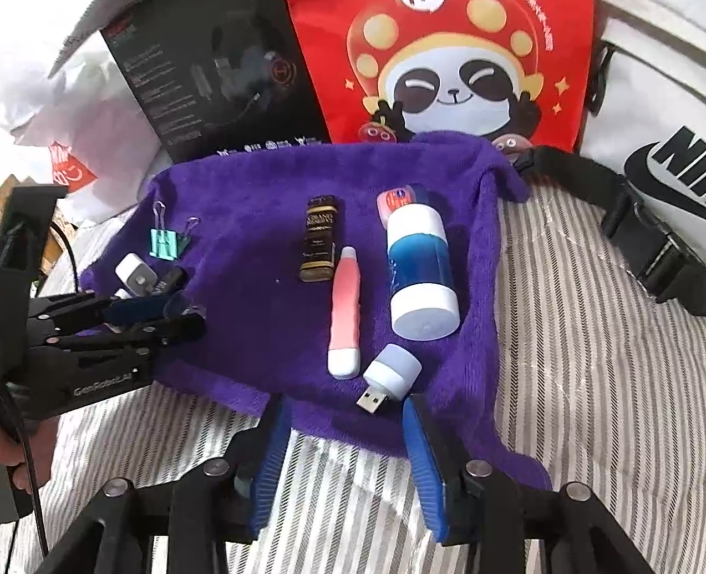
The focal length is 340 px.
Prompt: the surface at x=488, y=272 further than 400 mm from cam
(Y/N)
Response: N.

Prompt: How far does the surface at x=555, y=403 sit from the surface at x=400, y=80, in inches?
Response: Approx. 9.7 in.

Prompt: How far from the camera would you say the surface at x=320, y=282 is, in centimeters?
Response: Approx. 22.5 cm.

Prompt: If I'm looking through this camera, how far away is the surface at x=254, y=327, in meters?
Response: Approx. 0.216 m.

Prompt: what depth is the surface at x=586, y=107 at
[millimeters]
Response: Approx. 204 mm.

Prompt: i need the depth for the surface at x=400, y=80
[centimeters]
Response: Approx. 23.1 cm.

